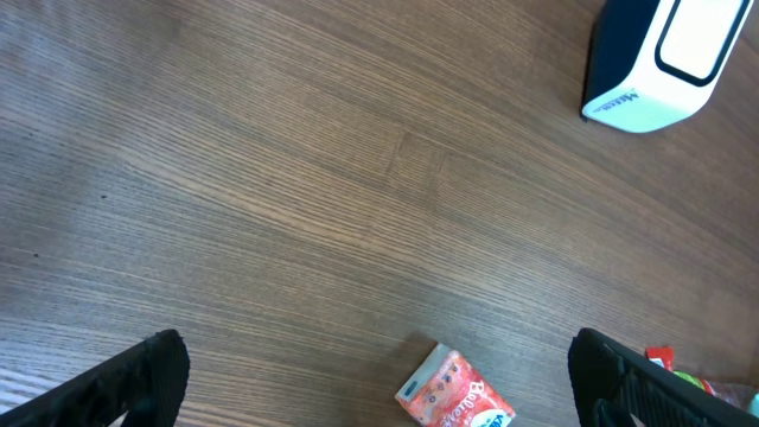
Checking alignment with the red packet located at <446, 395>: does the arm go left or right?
I'm going with right.

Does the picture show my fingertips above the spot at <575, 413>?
Yes.

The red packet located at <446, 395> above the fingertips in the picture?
No.

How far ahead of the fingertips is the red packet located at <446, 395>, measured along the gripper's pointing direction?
Roughly 11.4 centimetres.

